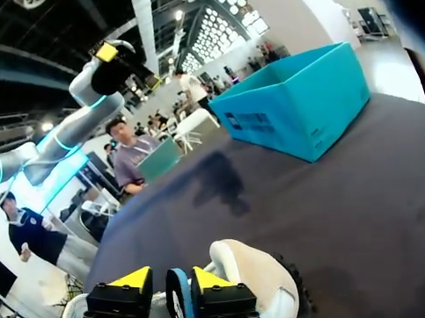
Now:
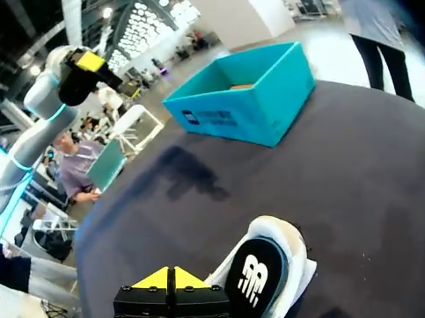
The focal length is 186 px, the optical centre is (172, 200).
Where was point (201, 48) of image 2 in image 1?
[272, 61]
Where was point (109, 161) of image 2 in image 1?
[162, 158]
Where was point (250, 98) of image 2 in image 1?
[283, 97]
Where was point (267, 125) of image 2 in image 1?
[306, 133]
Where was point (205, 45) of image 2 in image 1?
[277, 58]
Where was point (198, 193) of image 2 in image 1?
[220, 203]
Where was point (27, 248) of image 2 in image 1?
[71, 224]
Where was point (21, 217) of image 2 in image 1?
[73, 195]
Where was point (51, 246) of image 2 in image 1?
[95, 228]
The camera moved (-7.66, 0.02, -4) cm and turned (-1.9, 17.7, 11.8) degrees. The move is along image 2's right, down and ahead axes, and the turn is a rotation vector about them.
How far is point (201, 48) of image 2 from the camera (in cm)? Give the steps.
Same point in image 1: (272, 61)
Lens distortion: too large to triangulate
Depth ≈ 530.9 cm
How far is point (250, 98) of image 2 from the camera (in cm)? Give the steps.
Same point in image 1: (283, 97)
Lens distortion: too large to triangulate
Depth ≈ 26.7 cm
